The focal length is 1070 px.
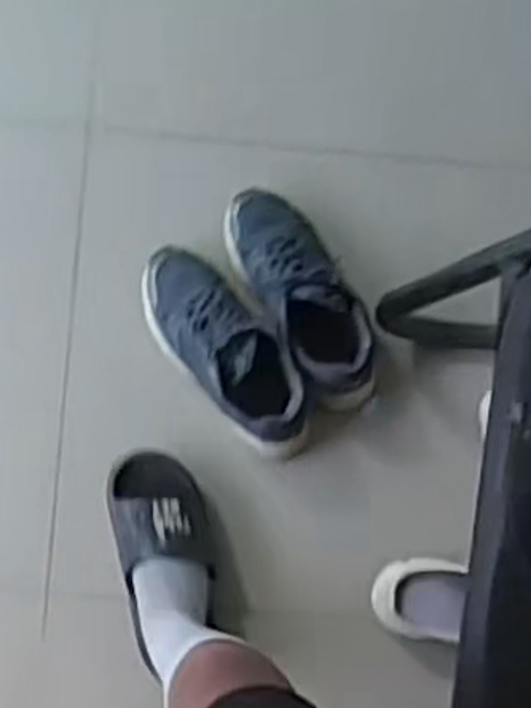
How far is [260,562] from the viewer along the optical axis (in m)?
1.333

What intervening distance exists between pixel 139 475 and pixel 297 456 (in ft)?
0.712

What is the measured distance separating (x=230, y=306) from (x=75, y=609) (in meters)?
0.422

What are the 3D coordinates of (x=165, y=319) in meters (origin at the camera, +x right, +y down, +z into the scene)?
(-0.124, -0.039, 1.320)

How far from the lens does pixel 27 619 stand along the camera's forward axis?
1.297 meters

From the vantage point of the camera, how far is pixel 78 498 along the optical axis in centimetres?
132.7

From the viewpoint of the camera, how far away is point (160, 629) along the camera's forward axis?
1.197 m

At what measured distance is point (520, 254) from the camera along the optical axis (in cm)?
99.9

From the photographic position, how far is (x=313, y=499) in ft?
4.492

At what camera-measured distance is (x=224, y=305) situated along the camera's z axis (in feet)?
4.228

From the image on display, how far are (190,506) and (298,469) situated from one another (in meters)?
0.170

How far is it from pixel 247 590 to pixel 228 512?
0.105 m

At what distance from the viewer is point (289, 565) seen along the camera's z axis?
1.306 m

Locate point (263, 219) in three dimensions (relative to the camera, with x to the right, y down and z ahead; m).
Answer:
(-0.004, -0.161, 1.349)

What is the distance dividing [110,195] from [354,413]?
420 mm

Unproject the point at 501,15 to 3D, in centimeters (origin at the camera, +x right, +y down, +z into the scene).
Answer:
(29.7, -42.4, 146.3)

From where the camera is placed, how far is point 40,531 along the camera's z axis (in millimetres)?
1313
